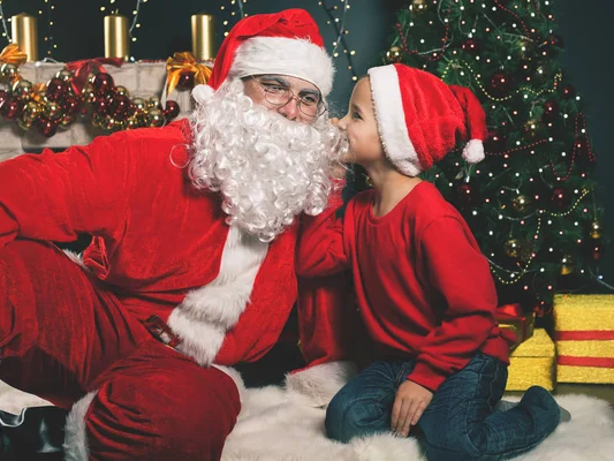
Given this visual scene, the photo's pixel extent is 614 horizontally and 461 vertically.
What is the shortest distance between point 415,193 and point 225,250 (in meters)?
0.63

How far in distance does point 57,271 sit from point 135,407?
1.49ft

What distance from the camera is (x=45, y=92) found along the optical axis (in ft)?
12.2

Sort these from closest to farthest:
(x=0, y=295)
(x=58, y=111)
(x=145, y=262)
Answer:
(x=0, y=295) < (x=145, y=262) < (x=58, y=111)

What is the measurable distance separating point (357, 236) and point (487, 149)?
3.25 ft

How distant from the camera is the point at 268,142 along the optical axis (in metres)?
2.23

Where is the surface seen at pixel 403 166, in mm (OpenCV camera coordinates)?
(313, -207, 2395)

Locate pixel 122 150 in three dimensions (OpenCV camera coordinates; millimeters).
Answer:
(-535, -232, 2151)

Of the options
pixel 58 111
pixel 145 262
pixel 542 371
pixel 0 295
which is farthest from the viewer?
pixel 58 111

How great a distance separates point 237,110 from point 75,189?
55cm

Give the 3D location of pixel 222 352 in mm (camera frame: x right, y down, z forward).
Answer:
(-267, 386, 2351)

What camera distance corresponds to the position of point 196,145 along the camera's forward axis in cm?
226

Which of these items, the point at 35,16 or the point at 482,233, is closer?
the point at 482,233

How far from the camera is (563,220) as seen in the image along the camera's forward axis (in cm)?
330

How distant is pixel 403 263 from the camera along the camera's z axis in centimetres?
233

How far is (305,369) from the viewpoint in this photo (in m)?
2.72

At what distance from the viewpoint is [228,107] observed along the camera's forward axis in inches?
89.3

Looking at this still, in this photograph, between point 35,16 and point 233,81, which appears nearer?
point 233,81

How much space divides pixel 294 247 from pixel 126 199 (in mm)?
613

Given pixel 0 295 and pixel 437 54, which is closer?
pixel 0 295

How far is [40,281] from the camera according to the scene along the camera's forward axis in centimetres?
197

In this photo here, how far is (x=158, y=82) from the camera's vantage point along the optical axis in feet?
12.4

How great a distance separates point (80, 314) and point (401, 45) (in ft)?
6.56
